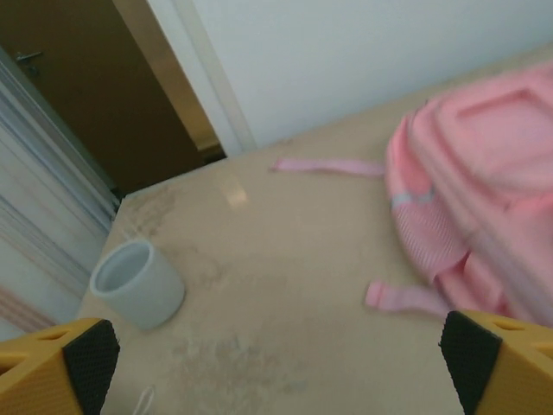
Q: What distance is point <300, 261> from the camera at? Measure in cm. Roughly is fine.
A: Looks like 37 centimetres.
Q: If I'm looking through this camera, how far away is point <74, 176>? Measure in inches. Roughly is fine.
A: 23 inches from the camera.
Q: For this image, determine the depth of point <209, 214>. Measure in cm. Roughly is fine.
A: Around 49 centimetres.
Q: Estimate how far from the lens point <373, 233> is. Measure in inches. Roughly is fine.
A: That's 14 inches.
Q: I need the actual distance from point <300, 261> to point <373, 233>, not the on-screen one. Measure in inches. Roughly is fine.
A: Around 3 inches, point to point.
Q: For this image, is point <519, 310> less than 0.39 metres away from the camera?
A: Yes
